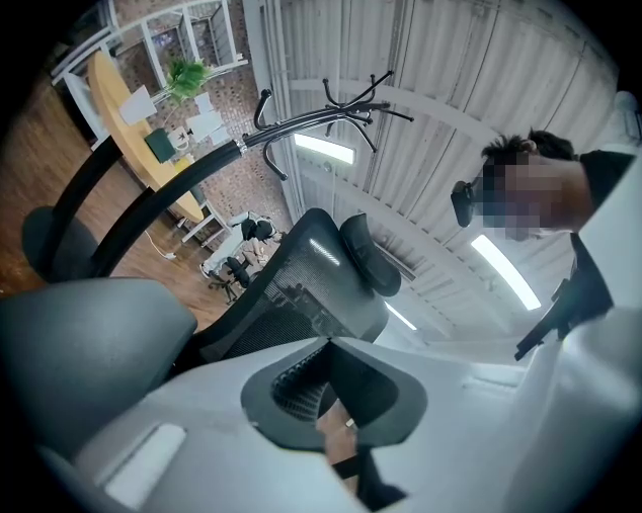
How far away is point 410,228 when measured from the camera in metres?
2.204

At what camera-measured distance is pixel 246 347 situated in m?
0.278

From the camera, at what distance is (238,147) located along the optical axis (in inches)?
11.49

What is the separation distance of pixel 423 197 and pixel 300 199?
2638 millimetres

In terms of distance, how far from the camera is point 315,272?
40.6 cm

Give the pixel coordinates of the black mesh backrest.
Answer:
(300, 280)

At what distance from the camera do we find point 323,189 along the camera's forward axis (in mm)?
3102

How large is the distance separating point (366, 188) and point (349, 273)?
245.4 cm

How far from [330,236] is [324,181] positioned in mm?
2694

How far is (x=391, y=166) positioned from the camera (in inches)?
73.09

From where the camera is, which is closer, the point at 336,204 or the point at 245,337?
the point at 245,337

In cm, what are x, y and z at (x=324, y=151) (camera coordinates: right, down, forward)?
(4.1, -141.3, 181.6)

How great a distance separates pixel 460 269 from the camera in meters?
1.827

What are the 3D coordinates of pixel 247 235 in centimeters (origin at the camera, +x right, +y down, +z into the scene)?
(-112.3, -32.7, 220.9)

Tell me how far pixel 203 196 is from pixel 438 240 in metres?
3.884

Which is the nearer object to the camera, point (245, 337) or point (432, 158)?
point (245, 337)

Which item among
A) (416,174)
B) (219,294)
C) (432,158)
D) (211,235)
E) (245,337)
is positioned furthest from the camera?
(211,235)

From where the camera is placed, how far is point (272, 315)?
0.324 metres
